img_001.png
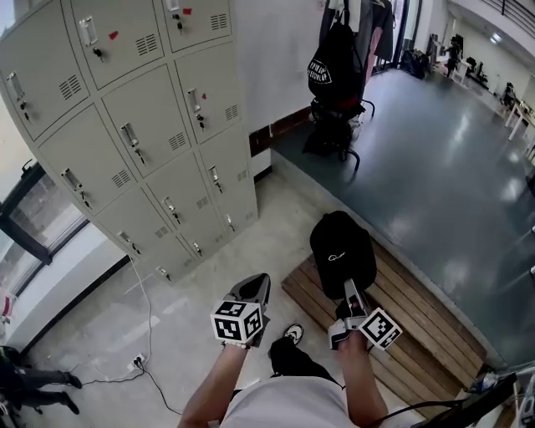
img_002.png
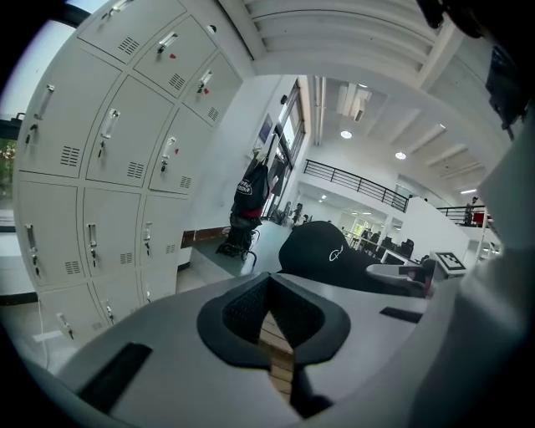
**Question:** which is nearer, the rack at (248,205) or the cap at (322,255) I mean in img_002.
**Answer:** cap

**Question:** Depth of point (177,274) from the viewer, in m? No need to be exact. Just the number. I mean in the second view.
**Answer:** 1.13

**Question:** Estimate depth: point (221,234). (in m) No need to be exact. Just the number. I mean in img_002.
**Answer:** 1.98

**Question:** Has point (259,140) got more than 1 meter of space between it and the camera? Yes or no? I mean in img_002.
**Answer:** Yes

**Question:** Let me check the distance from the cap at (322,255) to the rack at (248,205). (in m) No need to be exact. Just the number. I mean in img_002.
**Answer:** 0.96

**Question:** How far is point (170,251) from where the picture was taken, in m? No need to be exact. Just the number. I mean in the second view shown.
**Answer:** 0.69

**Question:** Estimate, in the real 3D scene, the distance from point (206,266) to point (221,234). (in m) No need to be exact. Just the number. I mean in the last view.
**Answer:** 0.77

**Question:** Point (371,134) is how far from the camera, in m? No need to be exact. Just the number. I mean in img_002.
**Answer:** 5.13

